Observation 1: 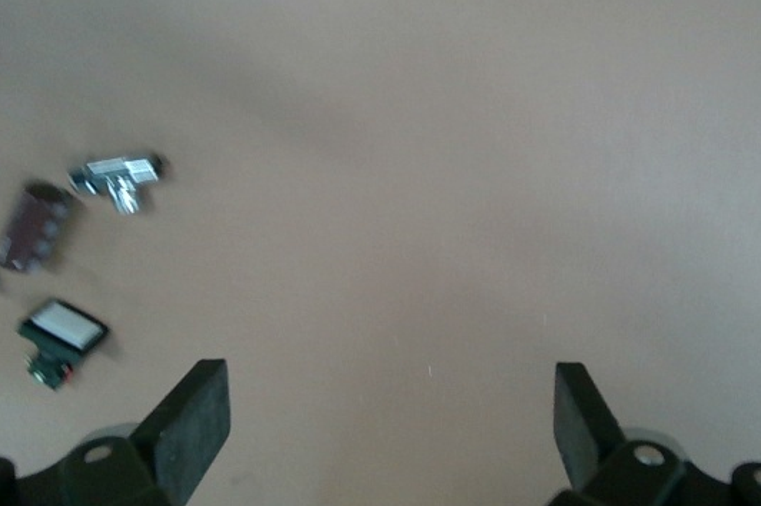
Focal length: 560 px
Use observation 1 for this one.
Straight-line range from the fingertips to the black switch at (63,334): 0.348 m.
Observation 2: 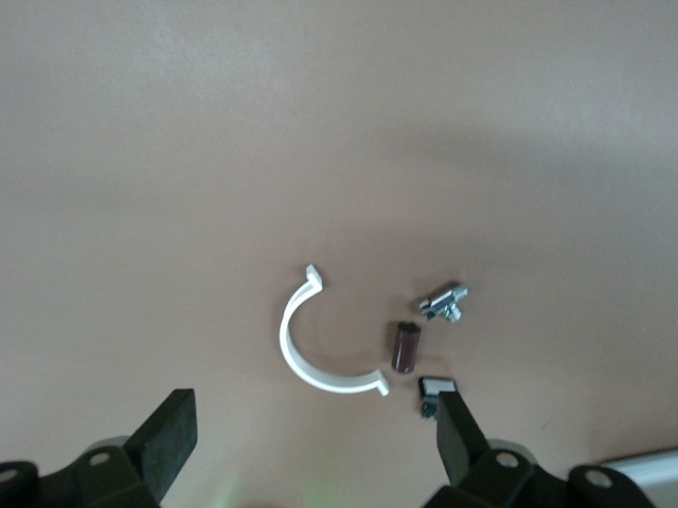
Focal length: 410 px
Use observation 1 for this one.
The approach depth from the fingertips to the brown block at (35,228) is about 0.223 m.
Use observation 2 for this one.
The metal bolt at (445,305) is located 0.357 m from the end effector's fingertips.
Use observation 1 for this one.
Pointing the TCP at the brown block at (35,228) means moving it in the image up.
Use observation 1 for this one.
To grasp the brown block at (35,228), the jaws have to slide left.
